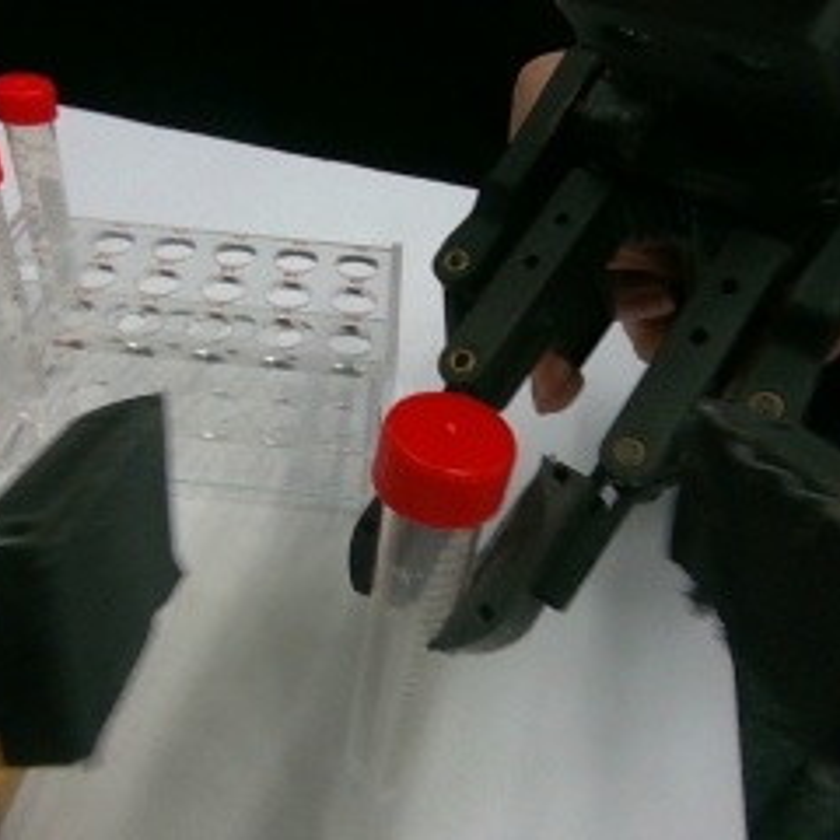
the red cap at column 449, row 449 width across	1.9 cm
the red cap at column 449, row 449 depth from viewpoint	11.1 cm
